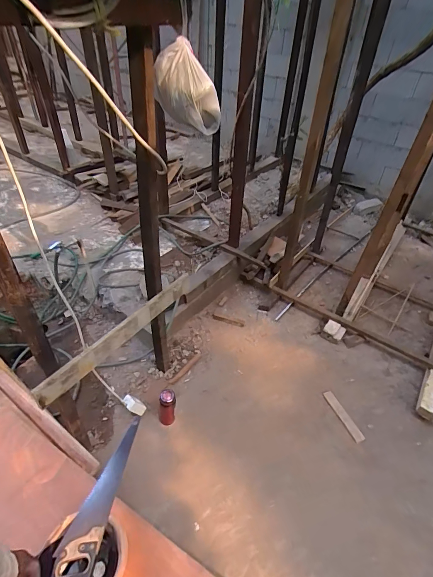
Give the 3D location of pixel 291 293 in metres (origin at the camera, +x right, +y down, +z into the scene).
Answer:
(0.524, 0.033, 2.300)

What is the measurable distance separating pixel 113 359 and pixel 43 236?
1103mm

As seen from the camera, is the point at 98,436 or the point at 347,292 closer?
the point at 98,436

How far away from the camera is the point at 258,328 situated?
2080 mm

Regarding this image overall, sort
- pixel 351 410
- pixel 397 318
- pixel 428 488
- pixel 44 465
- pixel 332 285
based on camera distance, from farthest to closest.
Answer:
1. pixel 332 285
2. pixel 397 318
3. pixel 351 410
4. pixel 428 488
5. pixel 44 465

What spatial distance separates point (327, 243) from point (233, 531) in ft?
7.22

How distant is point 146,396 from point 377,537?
1.16 m

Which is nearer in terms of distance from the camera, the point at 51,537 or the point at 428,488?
the point at 51,537

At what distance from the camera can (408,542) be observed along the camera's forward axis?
130.2 centimetres

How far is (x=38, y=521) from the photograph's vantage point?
3.694ft

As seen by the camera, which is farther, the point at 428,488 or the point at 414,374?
the point at 414,374

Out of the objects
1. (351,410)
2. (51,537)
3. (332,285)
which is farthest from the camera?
(332,285)

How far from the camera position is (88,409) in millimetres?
1622

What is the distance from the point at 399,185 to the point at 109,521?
1850 millimetres

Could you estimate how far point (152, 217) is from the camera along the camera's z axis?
1220 millimetres

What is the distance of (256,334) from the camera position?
6.718 ft

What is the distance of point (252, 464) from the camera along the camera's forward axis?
4.898ft

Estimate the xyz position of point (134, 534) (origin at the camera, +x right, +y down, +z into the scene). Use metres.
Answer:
(-0.268, 0.803, 1.081)

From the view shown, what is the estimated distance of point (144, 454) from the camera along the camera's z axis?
149.7 cm

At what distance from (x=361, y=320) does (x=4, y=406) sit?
201.8 cm

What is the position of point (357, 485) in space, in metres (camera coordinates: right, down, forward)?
(0.615, 0.857, 1.440)

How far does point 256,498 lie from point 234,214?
1.60 metres

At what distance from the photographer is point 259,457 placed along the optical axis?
1517 mm
